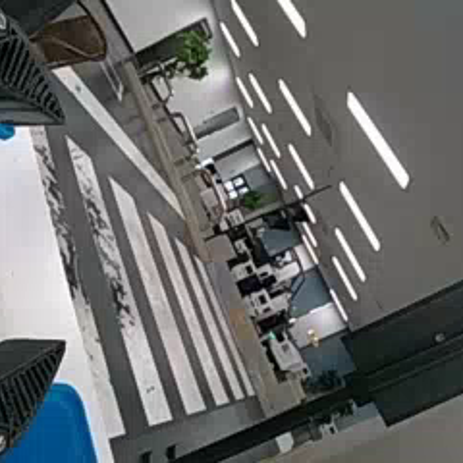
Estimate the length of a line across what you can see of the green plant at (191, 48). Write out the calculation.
Real span: about 65.1 cm
Opposite edges: (187, 75), (195, 32)
Span in pixels = sqrt((195 - 187)^2 + (75 - 32)^2) = 44 px
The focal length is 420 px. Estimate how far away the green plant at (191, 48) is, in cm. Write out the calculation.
Distance from the camera = focal length * real span / span in pixels = 420 * 65.1 / 44 = 621.4 cm
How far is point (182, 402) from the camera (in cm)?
317.5
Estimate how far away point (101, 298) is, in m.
2.61
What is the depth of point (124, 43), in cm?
642.2
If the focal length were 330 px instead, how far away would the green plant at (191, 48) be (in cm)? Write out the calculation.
Distance from the camera = focal length * real span / span in pixels = 330 * 65.1 / 44 = 488.2 cm
